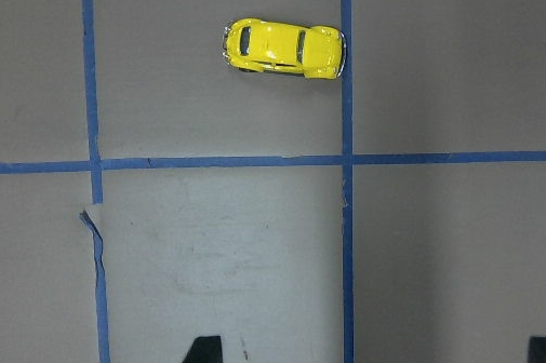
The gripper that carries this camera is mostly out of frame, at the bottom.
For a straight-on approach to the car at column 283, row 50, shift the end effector 58 millimetres left and 130 millimetres up.
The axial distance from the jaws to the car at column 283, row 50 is 303 millimetres.
